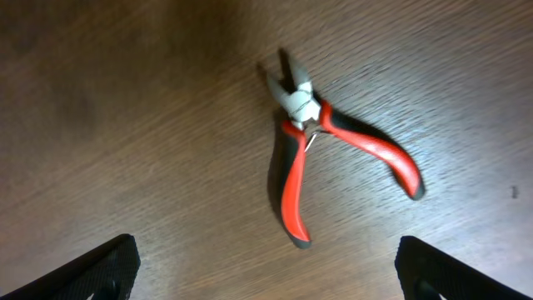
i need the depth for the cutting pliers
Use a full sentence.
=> Measured from the camera, the cutting pliers is 12.8 centimeters away.
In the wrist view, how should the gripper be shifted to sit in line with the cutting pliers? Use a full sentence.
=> Centering the claw on the cutting pliers means moving it 2.2 centimeters to the right and 3.5 centimeters up.
